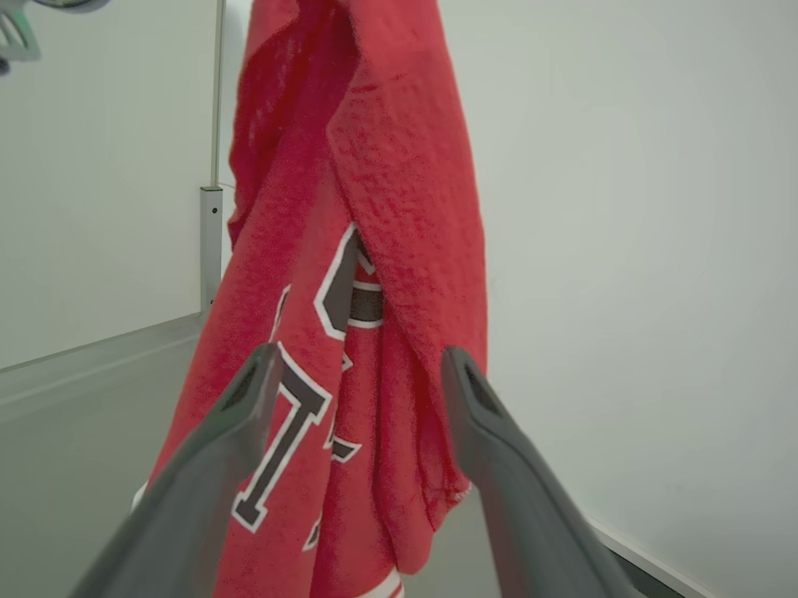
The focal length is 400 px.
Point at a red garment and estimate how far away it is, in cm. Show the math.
Location: (321, 123)
Edges: (221, 284), (486, 319)
Apparent size = sqrt((486 - 221)^2 + (319 - 284)^2) = 267 px
Actual size ≈ 8.7 cm
Distance = focal length * actual size / apparent size = 400 * 8.7 / 267 = 13.0 cm
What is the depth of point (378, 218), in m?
0.114
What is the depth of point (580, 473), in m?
0.661
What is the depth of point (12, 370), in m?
0.645
